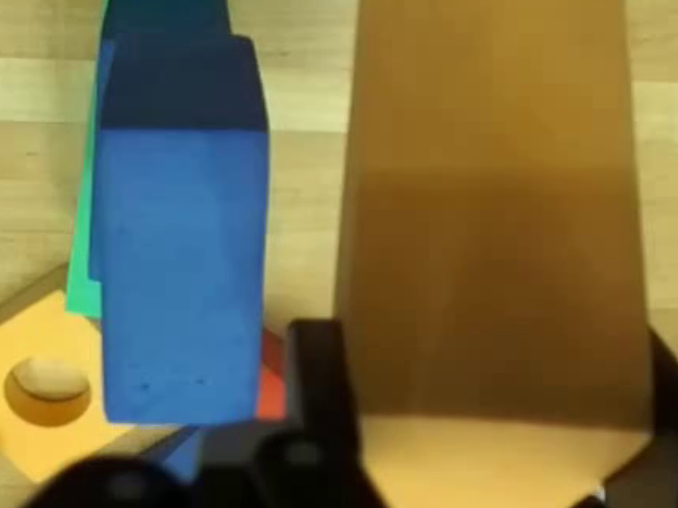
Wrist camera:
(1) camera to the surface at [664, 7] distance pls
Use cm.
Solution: 47.4 cm.
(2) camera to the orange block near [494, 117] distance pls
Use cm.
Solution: 16.6 cm.
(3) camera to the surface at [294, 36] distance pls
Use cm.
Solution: 46.2 cm.
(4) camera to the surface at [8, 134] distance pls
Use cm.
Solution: 46.5 cm.
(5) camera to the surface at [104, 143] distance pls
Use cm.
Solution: 23.8 cm.
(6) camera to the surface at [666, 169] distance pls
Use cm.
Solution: 50.6 cm.
